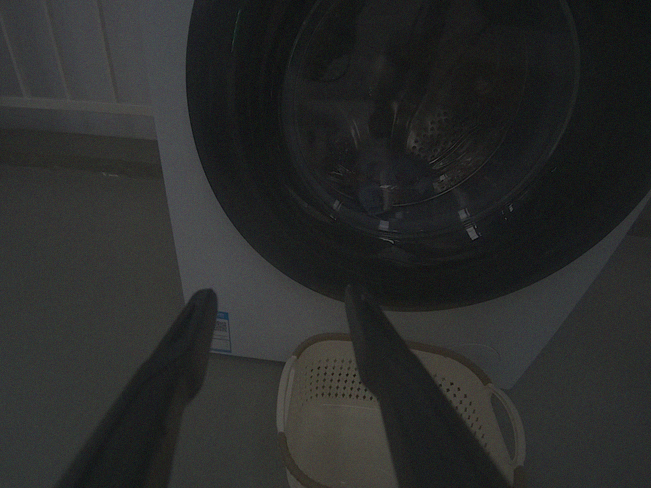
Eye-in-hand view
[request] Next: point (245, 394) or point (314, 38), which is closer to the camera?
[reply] point (314, 38)
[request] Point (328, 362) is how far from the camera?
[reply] 54 cm
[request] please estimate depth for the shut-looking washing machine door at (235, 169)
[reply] 37 cm
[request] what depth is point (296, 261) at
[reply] 43 cm
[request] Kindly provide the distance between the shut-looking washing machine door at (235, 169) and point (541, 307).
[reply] 47 cm
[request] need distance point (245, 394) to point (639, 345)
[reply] 85 cm
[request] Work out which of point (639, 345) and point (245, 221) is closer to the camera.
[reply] point (245, 221)
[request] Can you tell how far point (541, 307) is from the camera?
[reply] 51 cm
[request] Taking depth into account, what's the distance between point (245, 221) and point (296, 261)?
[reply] 8 cm
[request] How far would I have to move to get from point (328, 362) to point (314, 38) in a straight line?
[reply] 45 cm
